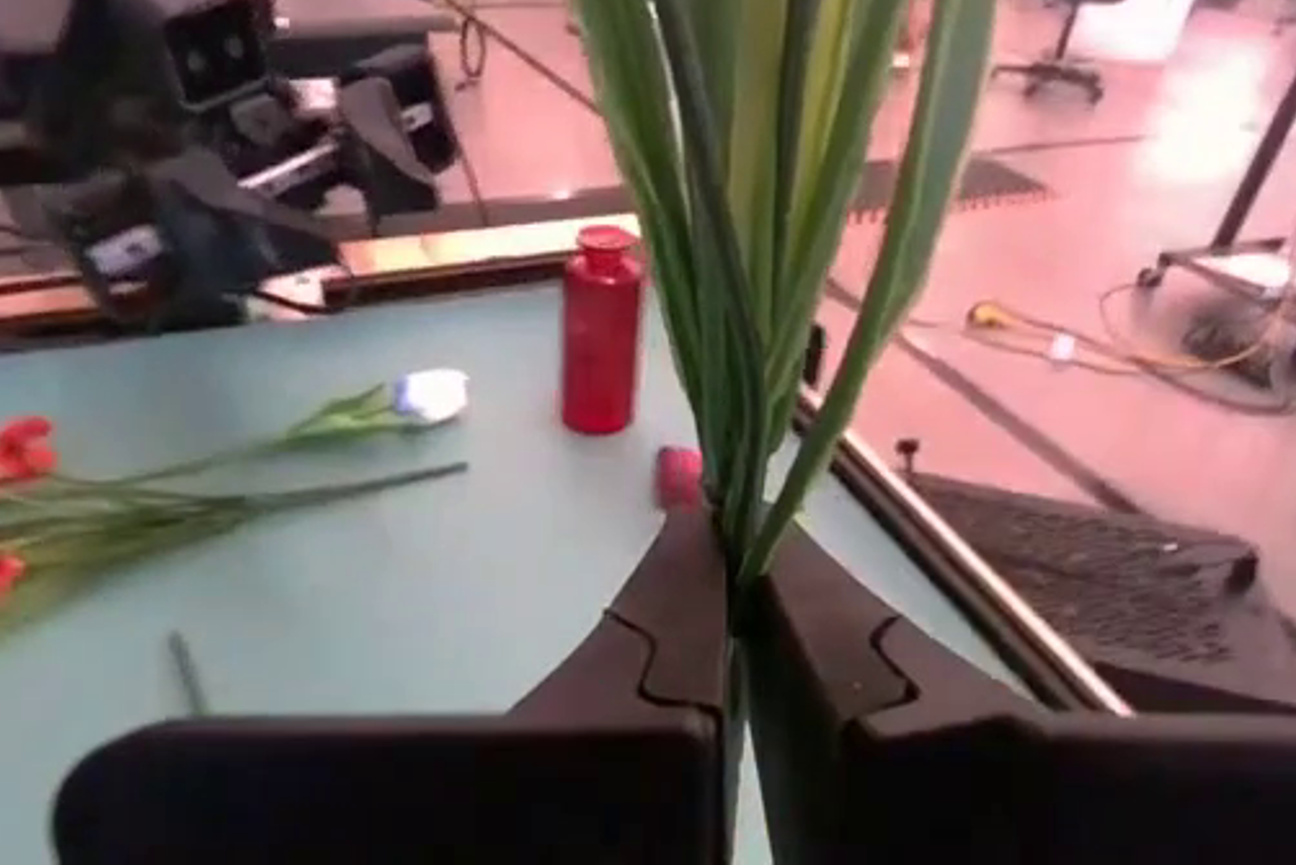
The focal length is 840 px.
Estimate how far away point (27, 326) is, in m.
0.575
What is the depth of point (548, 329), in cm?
68.7
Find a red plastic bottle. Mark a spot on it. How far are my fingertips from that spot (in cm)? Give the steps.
Where the fingertips would meet: at (735, 546), depth ~ 10.9 cm
Red plastic bottle: at (602, 331), depth ~ 53.3 cm
Forward = object depth - fingertip depth = 53.3 - 10.9 = 42.4 cm
Right of the fingertips ~ -4.3 cm
Down from the fingertips ~ -6.5 cm
Total distance = sqrt(forward**2 + right**2 + down**2) = sqrt(42.4**2 + (-4.3)**2 + (-6.5)**2) = 43.1 cm
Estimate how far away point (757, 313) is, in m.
0.092
